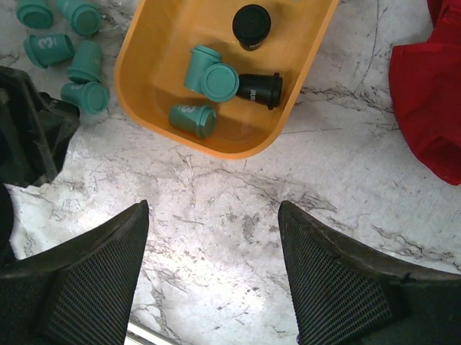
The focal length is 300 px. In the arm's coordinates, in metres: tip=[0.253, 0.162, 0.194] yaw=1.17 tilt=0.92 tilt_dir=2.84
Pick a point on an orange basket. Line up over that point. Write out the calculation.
Orange basket: at (174, 20)
Going straight down, the gripper lands at: (235, 196)
Error right in the image ≈ -0.063 m
Error up in the image ≈ 0.190 m
Image right, in the arm's axes = (cos(yaw), sin(yaw)) = (cos(1.17), sin(1.17)) = (0.390, 0.921)
Image up, in the arm's axes = (-sin(yaw), cos(yaw)) = (-0.921, 0.390)
Move = error right * image right + error up * image up = -0.063 * (0.390, 0.921) + 0.190 * (-0.921, 0.390) = (-0.200, 0.016) m
Target = tip + move = (0.253, 0.162) + (-0.200, 0.016) = (0.053, 0.178) m
Length of the move = sqrt((-0.200)^2 + 0.016^2) = 0.201 m
Lined up already (within 0.02 m)? 0.201 >= 0.02, so no
